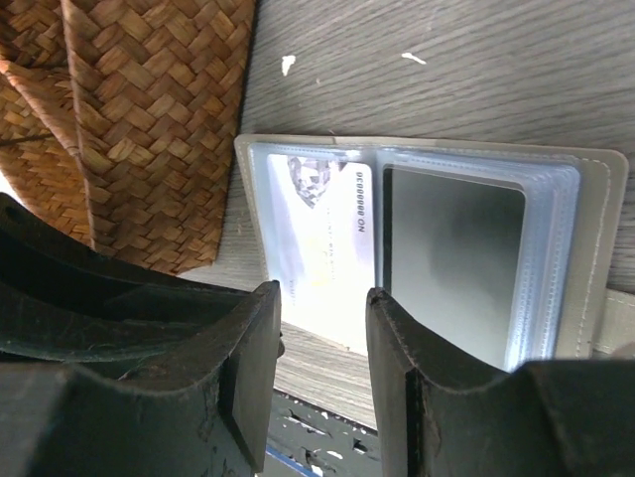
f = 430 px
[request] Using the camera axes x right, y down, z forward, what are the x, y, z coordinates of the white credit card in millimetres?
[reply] (-3, -21, 179)
